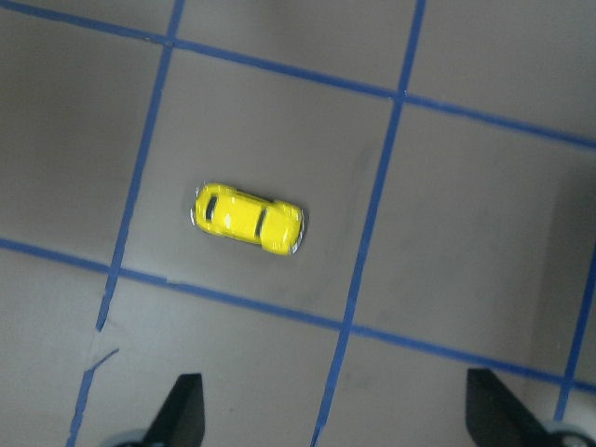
Can u tell how long the yellow beetle car @ [226, 211] is
Tell me briefly.
The true length of the yellow beetle car @ [226, 211], not its pixel size, is 4.4 inches.
3 inches of clearance, enough for the yellow beetle car @ [226, 211]? (Y/N)
Y
What's the z-distance of the yellow beetle car @ [226, 211] from the camera? Tell me briefly.
From where the picture was taken, the yellow beetle car @ [226, 211] is about 16.4 inches away.
